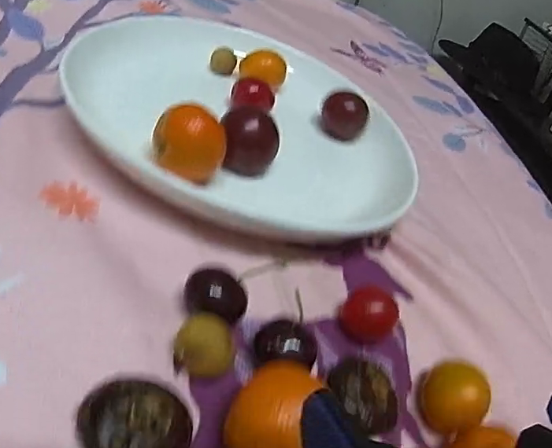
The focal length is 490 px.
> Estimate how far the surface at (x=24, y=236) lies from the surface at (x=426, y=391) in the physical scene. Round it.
about 22 cm
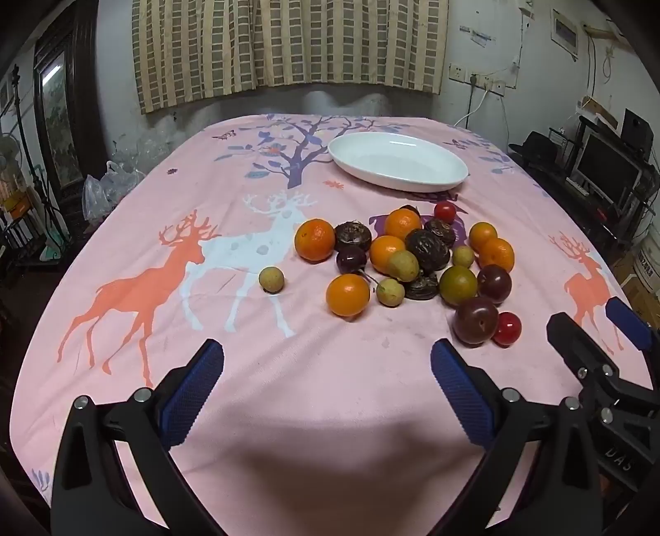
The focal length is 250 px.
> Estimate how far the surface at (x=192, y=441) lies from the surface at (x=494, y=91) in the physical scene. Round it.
about 158 cm
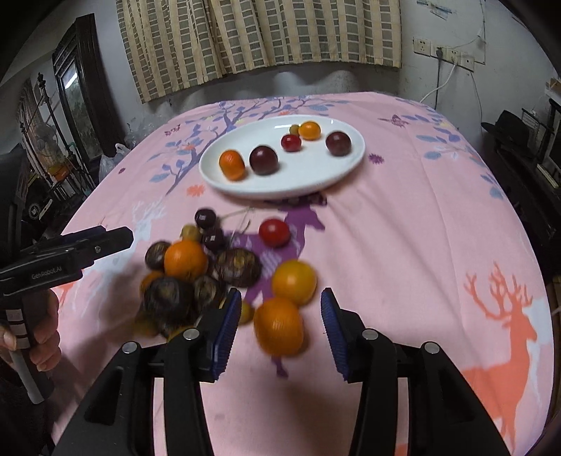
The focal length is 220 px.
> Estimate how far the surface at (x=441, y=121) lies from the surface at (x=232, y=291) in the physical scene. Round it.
about 59 cm
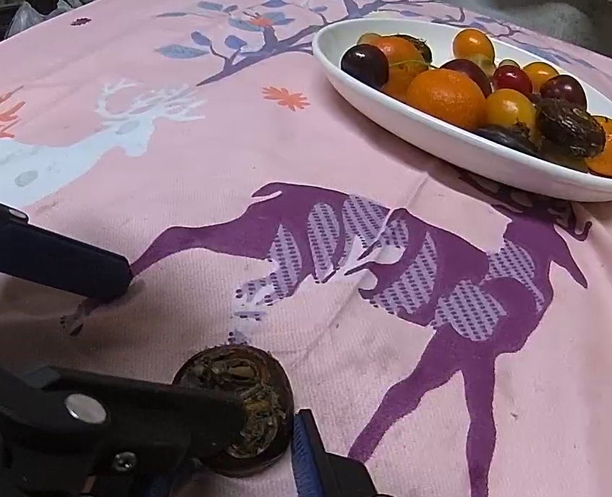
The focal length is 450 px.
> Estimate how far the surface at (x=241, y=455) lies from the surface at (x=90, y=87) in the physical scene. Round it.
about 30 cm
